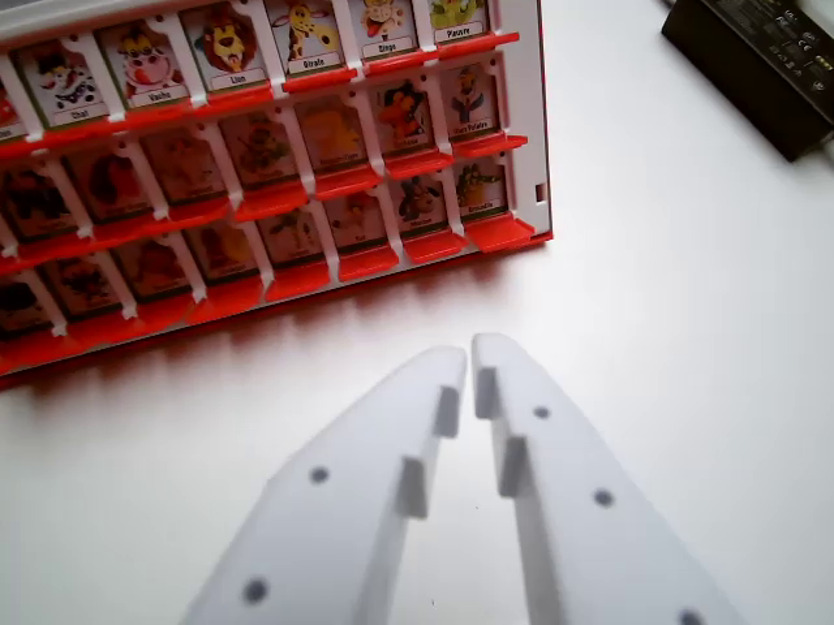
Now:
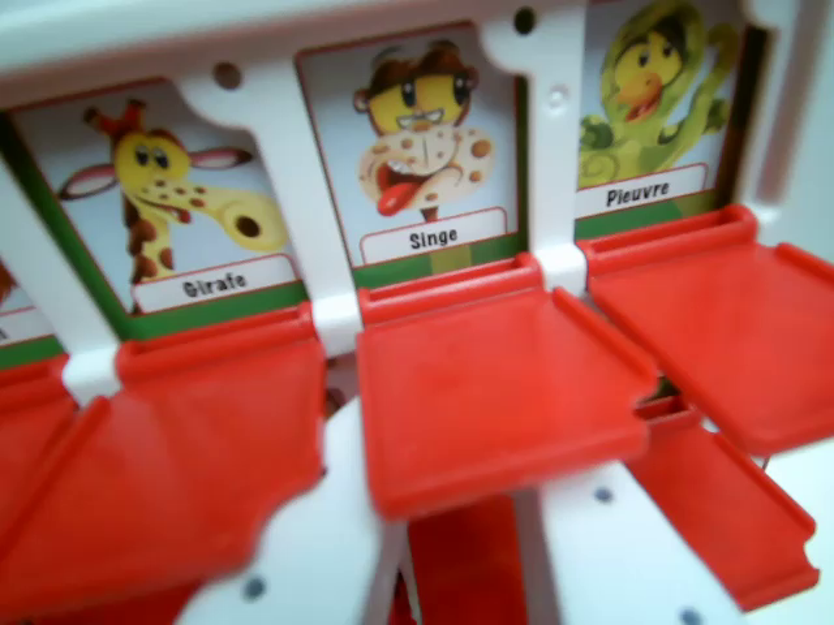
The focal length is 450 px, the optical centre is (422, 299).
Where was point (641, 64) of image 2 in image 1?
out of view
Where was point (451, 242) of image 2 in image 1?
[393, 50]
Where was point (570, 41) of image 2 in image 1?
out of view
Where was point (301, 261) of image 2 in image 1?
[343, 47]
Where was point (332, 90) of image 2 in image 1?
out of view
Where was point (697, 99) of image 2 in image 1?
out of view
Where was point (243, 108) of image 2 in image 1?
out of view
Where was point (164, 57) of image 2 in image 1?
out of view
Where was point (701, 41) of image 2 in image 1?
out of view
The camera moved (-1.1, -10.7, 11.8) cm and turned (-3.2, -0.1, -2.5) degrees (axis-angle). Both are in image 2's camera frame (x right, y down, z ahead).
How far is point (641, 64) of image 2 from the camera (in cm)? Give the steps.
Same point in image 1: out of view, so can't triangulate
Depth by eye ≈ 5.7 cm
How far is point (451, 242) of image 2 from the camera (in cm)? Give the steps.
Same point in image 1: (393, 50)
Lens distortion: small
Without the rotation = (393, 50) rotated by (3.2, 0.1, 2.5) degrees = (405, 15)
Shift in y = 15 - 242 = -227 px
Pixels from centre = 15 - 299 = -284 px
Depth = (focal length × move down - pixels from centre × move ahead) / shift = (450 × (-10.7) - (-284) × 11.8) / (-227) = (-4815 - (-3351.2)) / (-227) = -1463.8 / (-227) = 6.4 cm
